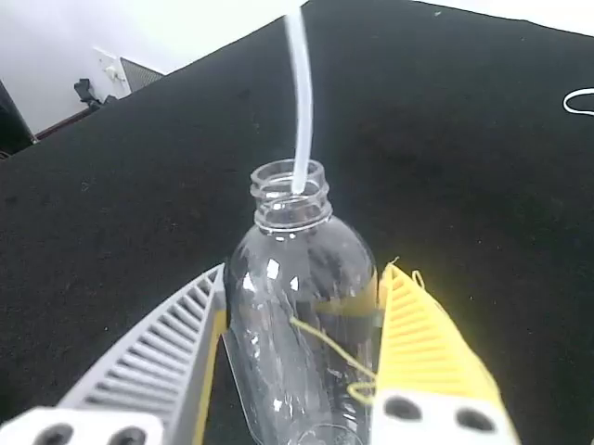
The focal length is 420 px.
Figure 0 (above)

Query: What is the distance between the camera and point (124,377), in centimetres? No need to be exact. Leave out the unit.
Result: 9
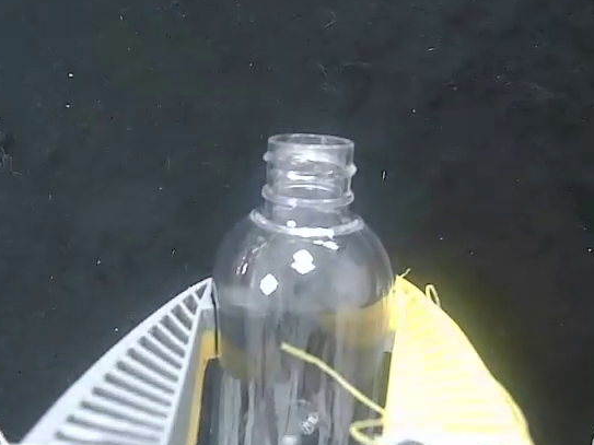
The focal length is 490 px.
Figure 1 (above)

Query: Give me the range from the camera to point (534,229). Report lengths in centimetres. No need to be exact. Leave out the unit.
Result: 20
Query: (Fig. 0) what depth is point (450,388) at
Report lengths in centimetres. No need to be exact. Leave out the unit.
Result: 8
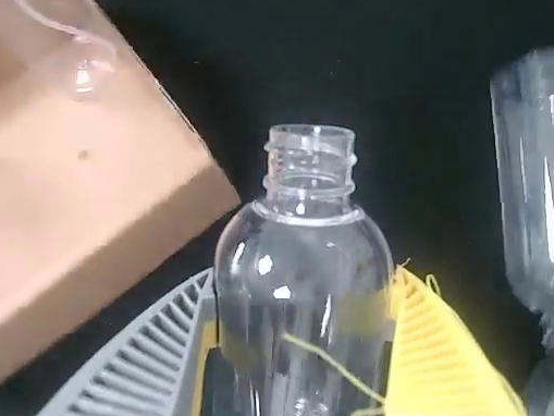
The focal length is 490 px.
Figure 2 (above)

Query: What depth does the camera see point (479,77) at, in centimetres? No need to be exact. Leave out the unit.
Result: 30
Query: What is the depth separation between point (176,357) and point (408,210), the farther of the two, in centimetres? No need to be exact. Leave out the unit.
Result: 18
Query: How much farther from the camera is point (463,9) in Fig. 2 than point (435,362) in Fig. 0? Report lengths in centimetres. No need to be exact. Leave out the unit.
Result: 24
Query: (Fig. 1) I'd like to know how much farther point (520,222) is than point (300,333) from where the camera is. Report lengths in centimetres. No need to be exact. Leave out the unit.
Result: 9
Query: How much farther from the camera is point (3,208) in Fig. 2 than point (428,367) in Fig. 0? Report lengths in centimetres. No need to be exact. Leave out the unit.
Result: 28
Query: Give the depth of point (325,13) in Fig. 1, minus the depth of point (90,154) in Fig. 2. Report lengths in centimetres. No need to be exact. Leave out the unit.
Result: -16
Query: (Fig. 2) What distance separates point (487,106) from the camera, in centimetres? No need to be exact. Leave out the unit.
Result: 29
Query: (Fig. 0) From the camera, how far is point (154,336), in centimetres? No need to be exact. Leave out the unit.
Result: 10
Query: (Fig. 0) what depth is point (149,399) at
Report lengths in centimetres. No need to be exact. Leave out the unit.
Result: 8
